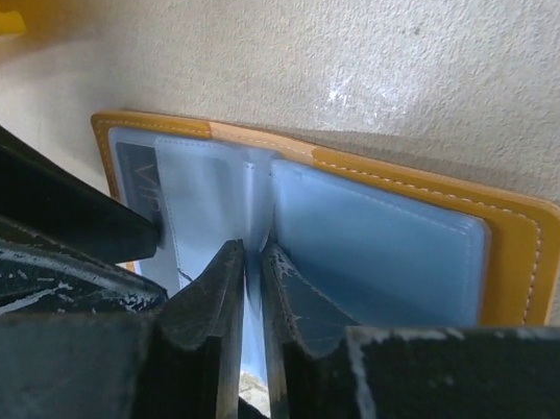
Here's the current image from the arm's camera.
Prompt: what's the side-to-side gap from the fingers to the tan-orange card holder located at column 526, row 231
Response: 60 mm right, roughly.

